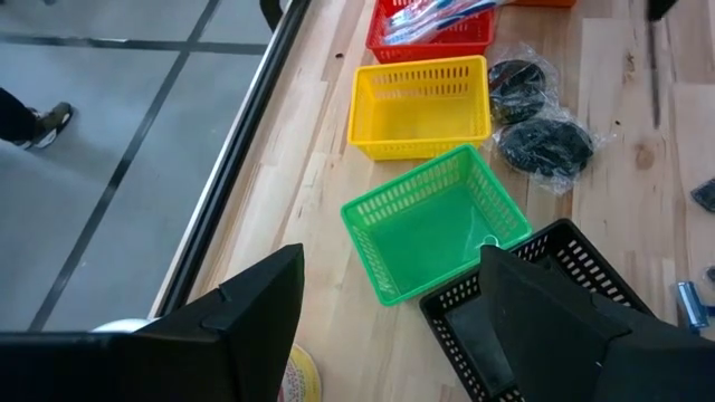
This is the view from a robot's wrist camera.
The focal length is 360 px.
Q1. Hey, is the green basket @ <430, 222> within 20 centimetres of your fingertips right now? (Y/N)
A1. N

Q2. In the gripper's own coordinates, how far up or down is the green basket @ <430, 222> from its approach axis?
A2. 10.0 centimetres down

